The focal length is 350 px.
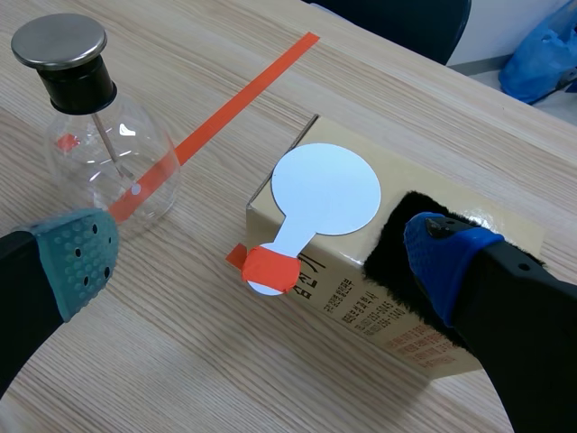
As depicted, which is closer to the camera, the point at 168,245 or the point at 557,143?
the point at 168,245

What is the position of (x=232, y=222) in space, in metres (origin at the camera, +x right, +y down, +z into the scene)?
(-0.059, 0.008, 0.336)

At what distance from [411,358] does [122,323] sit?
22.7 centimetres

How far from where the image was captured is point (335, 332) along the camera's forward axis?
29.1 cm

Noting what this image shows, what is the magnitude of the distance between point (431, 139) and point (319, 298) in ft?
0.833

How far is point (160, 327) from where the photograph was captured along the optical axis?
28.1 cm

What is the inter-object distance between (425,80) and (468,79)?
0.065 metres

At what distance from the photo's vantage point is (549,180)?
39.9 centimetres

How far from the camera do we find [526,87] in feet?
5.381

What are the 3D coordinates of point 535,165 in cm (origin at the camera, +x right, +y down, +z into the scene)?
(28.4, -5.7, 41.0)

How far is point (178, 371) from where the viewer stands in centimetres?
26.6

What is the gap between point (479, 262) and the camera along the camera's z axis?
8.2cm

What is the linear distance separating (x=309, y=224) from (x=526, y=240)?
0.141 metres

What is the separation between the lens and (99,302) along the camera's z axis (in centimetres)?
28.6

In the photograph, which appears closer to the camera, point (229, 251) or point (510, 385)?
point (510, 385)

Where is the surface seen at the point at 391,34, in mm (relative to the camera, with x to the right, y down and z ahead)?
(148, -272, 530)

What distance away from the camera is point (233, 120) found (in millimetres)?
403

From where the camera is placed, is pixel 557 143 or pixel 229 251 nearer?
pixel 229 251

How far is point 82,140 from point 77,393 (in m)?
0.182

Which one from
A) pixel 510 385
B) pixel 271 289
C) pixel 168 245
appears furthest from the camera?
pixel 168 245

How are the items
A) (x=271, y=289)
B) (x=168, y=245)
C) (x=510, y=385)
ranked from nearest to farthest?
(x=510, y=385) < (x=271, y=289) < (x=168, y=245)

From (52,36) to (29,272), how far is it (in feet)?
0.646

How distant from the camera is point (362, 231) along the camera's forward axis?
0.704 feet
